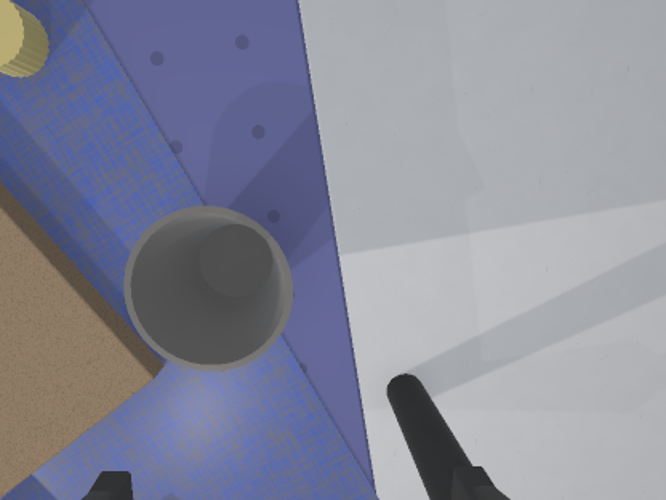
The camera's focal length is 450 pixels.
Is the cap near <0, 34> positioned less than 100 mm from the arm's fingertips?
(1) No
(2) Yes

1

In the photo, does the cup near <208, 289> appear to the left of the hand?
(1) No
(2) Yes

2

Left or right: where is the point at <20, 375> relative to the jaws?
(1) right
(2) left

2

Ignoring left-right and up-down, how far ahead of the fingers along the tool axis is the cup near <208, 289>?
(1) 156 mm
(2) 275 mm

1

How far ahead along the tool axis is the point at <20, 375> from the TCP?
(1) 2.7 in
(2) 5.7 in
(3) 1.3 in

2

